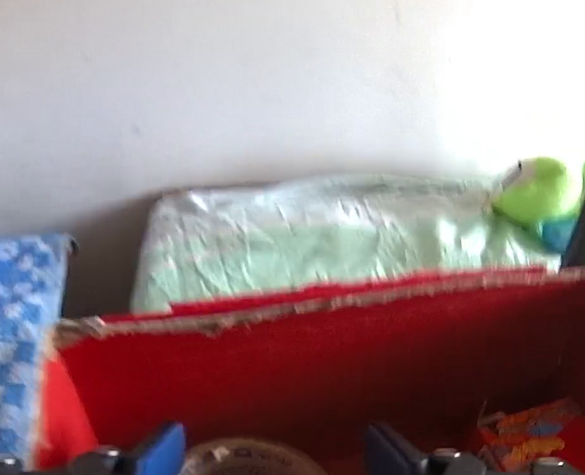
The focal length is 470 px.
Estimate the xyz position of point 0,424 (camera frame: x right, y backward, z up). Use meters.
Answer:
(-0.210, -0.271, -0.125)

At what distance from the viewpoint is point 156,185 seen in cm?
56.6

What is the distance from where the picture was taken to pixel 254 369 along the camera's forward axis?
19.8cm

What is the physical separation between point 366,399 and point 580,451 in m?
0.139

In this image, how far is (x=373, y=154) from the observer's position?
0.597 meters

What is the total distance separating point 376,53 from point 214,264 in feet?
1.039

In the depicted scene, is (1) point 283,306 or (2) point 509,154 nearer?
(1) point 283,306

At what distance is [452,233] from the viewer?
502mm

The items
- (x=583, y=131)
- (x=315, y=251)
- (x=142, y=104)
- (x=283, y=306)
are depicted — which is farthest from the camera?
(x=583, y=131)

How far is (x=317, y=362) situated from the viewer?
0.674 ft

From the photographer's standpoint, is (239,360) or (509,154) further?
(509,154)

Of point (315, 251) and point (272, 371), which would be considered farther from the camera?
point (315, 251)

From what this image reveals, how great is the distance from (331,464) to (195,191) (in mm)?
397

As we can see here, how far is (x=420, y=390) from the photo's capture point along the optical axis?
9.39 inches

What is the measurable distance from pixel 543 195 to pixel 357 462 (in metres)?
0.379

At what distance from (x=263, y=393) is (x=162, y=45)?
16.48 inches

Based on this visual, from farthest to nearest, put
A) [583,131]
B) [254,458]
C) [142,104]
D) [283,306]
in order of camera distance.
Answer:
[583,131]
[142,104]
[254,458]
[283,306]

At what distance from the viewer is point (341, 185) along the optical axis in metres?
0.568

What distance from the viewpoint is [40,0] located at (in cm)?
42.1

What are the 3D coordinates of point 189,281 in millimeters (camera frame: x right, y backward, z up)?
(-90, -405, -38)

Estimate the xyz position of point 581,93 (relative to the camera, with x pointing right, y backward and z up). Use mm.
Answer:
(430, -593, 234)

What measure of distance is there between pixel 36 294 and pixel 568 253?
1.718 feet

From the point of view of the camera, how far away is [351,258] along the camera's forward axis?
1.485 feet
